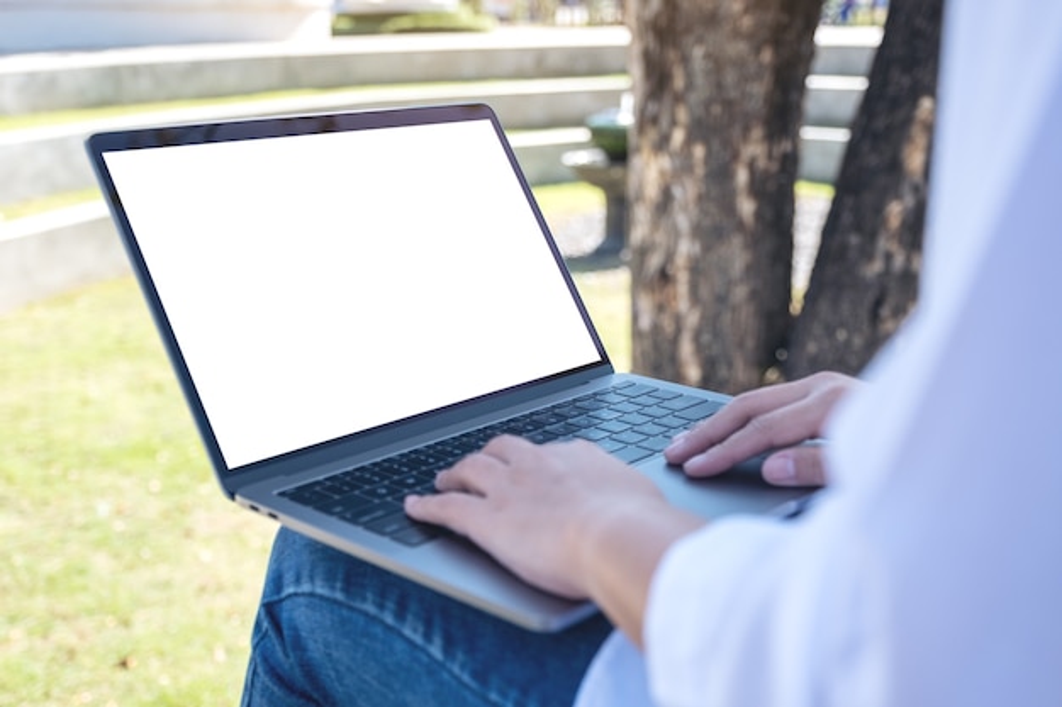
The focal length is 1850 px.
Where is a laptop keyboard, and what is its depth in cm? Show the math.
Pixel: (575, 417)
Edge pixels: (284, 495), (718, 404)
Apparent size = √((718 − 284)² + (495 − 404)²) = 443 px
True size ≈ 19.5 cm
Distance from the camera = focal length × true size / apparent size = 1850 × 19.5 / 443 = 81.4 cm
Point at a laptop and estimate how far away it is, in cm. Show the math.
Pixel: (382, 329)
Edge pixels: (92, 136), (769, 512)
Apparent size = √((769 − 92)² + (512 − 136)²) = 774 px
True size ≈ 34.7 cm
Distance from the camera = focal length × true size / apparent size = 1850 × 34.7 / 774 = 82.9 cm
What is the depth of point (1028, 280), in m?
0.50
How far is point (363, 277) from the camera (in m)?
0.84
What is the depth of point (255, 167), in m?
0.84
